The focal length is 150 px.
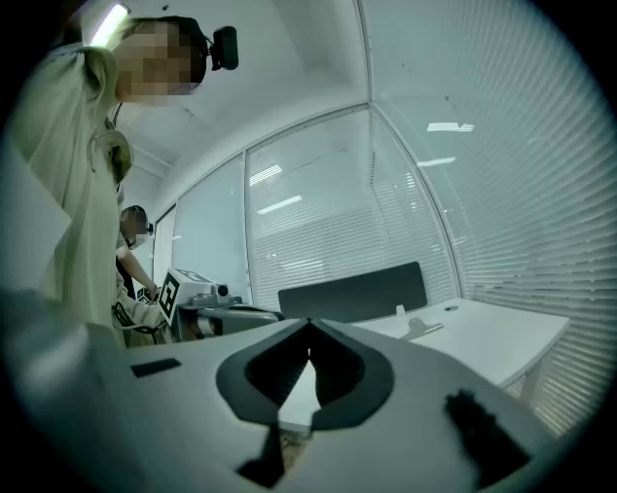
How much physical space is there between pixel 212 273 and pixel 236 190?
0.75m

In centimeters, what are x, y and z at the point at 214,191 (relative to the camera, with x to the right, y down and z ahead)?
(-96.1, -56.5, 130.5)

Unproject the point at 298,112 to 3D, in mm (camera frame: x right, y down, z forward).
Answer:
(-107, -1347, 1165)

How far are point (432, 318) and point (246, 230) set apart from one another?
1.21 metres

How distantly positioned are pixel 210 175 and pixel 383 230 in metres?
1.81

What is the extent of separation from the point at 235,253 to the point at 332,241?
2.365 ft

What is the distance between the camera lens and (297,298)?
0.82 meters

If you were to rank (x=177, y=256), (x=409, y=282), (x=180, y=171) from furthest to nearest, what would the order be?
1. (x=180, y=171)
2. (x=177, y=256)
3. (x=409, y=282)

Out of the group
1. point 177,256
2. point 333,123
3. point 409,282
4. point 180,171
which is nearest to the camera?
point 409,282

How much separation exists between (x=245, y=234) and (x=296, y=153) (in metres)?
0.77

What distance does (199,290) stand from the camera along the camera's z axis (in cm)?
17.3

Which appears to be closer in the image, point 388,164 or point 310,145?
point 388,164

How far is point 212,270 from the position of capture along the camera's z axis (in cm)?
110.8

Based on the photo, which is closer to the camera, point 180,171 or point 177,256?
point 177,256

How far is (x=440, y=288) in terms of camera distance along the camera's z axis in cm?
62.2

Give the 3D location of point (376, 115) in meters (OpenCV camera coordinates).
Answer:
(0.586, -1.146, 0.952)

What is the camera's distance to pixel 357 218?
0.84 m

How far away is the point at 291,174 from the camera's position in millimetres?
1043

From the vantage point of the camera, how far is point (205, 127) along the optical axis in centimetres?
146.2

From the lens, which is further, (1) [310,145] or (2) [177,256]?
(2) [177,256]

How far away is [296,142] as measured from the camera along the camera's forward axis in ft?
3.63

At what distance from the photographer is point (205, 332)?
0.14 m

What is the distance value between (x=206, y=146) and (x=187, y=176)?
0.49 meters
